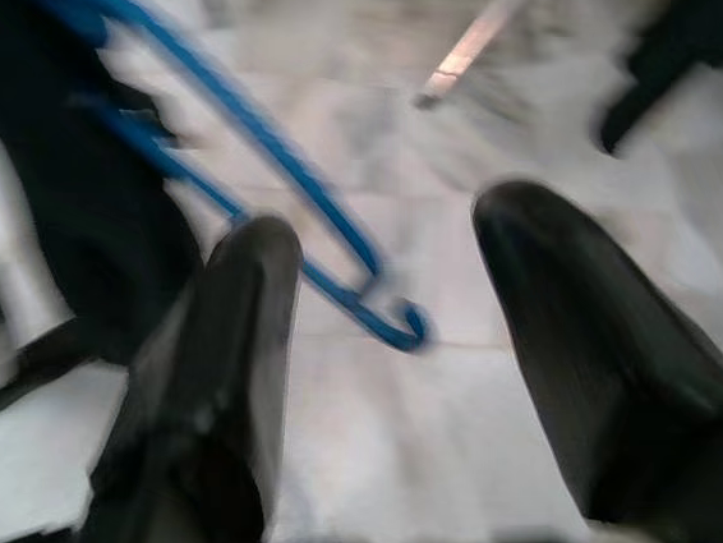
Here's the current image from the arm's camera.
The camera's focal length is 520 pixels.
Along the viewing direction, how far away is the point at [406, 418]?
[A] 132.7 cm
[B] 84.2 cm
[B]
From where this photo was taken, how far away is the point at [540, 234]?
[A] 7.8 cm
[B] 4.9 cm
[A]
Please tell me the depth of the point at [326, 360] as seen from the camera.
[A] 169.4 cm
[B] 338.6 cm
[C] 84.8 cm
[C]
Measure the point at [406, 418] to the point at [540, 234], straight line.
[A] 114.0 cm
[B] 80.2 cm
[B]
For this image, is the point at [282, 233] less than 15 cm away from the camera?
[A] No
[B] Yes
[B]
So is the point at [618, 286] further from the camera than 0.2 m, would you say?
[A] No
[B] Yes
[A]
